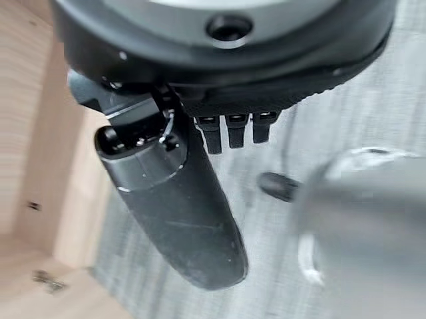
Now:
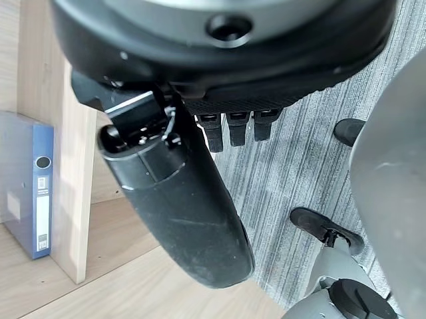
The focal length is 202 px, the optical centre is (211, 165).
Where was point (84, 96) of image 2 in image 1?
on the gripper
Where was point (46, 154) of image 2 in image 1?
out of view
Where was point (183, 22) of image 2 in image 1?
on the gripper
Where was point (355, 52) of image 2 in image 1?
on the gripper
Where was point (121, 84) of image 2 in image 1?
on the gripper
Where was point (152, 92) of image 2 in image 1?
on the gripper
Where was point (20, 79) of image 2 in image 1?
out of view
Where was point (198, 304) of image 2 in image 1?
out of view
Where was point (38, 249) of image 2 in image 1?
out of view
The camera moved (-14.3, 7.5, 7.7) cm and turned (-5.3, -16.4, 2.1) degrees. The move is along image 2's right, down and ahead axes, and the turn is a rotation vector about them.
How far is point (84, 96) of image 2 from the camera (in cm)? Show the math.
Same point in image 1: it moves with the camera, so can't triangulate
Estimated depth ~ 5.3 cm
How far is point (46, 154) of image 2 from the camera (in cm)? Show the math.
Same point in image 1: out of view, so can't triangulate
Estimated depth ~ 39.7 cm
